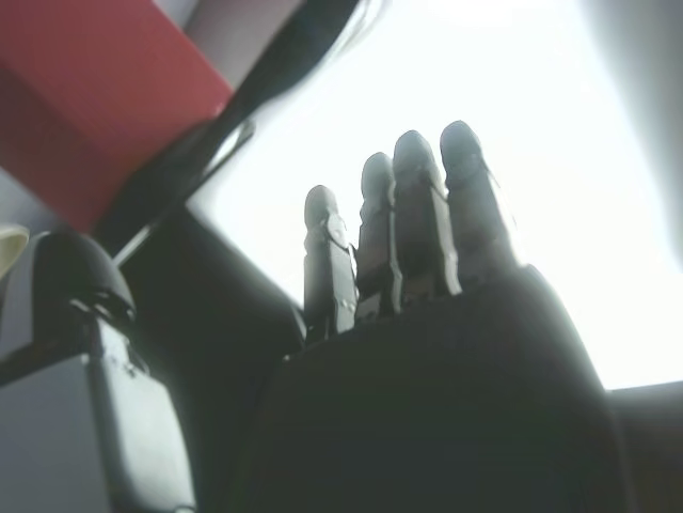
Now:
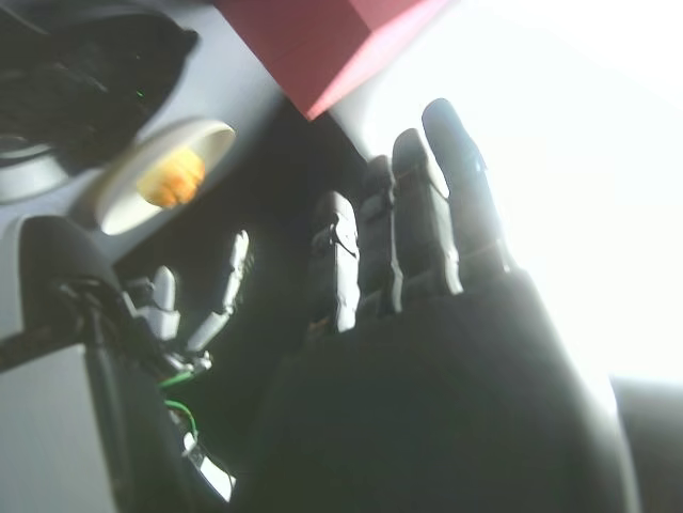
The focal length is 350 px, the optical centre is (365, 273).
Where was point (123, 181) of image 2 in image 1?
out of view
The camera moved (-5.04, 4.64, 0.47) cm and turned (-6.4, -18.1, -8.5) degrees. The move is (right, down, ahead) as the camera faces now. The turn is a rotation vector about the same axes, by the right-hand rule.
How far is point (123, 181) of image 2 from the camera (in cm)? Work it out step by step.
Same point in image 1: out of view, so can't triangulate
Estimated depth ≈ 34.8 cm
